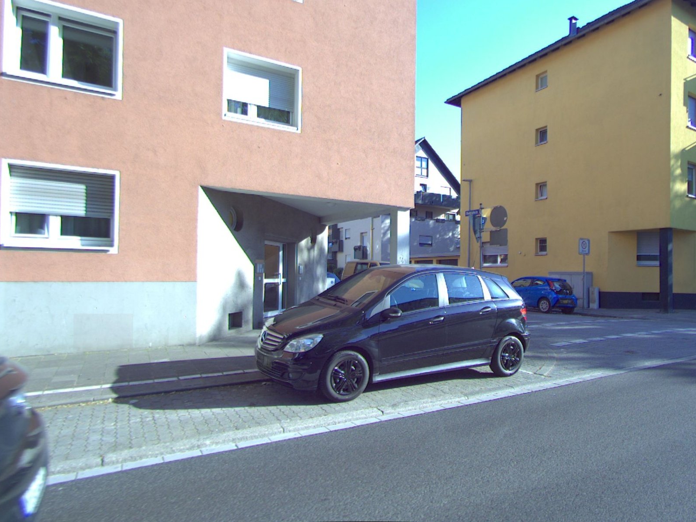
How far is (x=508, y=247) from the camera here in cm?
2379

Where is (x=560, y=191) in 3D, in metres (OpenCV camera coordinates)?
(10.59, -3.36, 20.97)

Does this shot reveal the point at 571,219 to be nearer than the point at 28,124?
No

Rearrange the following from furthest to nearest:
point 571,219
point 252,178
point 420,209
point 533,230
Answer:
point 420,209 > point 533,230 > point 571,219 > point 252,178

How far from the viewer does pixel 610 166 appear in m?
18.8

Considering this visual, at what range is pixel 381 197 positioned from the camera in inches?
406

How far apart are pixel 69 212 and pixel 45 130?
136cm

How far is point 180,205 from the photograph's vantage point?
829 cm

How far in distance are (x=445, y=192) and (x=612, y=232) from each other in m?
27.2

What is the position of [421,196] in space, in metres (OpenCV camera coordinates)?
(7.54, -6.36, 43.67)

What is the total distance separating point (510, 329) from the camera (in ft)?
21.9

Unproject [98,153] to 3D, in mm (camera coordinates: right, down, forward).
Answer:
(-4338, -1792, 7665)

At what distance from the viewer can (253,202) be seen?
10535mm

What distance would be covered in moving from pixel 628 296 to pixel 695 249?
11.0 ft

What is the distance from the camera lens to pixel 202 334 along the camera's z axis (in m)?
8.56

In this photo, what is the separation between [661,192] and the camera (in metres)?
16.9

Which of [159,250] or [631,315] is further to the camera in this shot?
[631,315]

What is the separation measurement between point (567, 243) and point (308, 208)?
14.0m

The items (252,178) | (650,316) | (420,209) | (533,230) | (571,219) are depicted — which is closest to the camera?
(252,178)

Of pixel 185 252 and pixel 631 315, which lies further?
pixel 631 315

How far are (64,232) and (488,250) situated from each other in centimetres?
2244

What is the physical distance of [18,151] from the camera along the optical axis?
7185 mm

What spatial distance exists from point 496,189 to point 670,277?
974 centimetres
